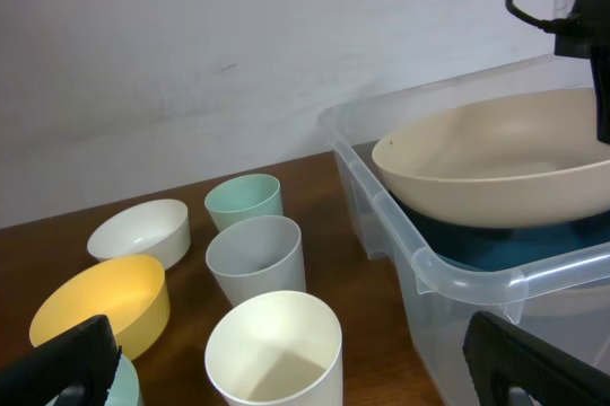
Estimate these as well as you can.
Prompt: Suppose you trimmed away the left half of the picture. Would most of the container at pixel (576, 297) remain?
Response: yes

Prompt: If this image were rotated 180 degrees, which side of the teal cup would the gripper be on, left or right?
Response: left

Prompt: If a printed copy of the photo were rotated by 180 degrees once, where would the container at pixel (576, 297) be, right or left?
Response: left

